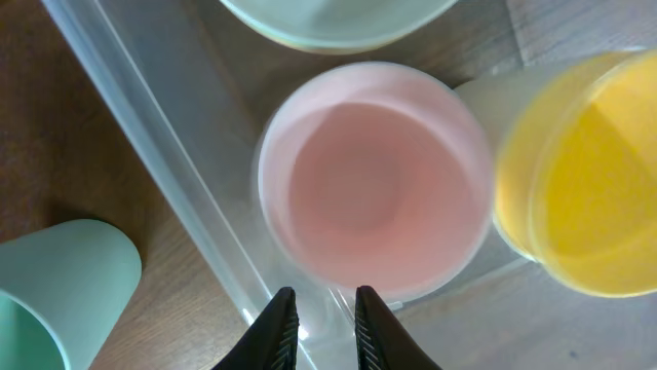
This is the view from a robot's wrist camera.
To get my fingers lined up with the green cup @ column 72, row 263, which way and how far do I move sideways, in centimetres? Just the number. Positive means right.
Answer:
-11.7
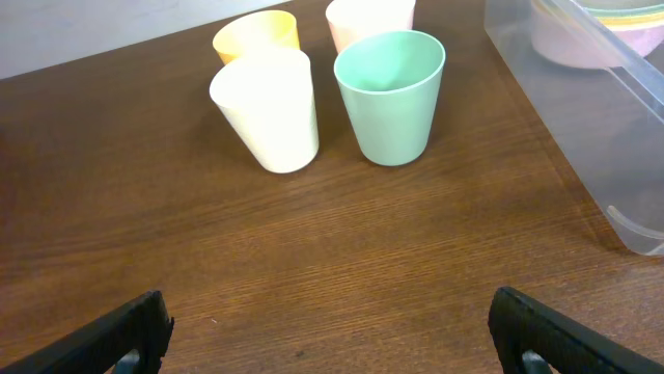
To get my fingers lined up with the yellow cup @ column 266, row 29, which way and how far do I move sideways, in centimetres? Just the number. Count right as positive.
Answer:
-6.6
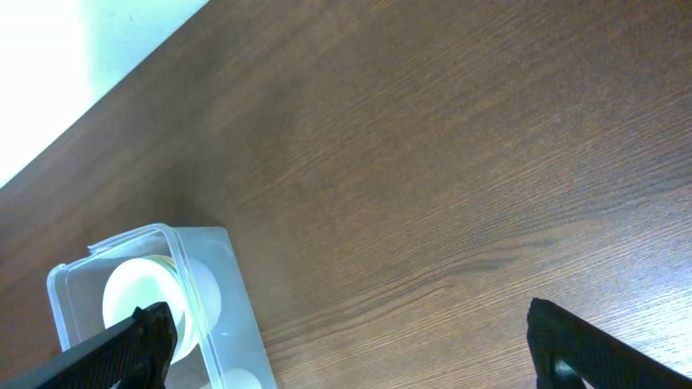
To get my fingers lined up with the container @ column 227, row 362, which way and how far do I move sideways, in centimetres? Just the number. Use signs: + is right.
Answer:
-11.1
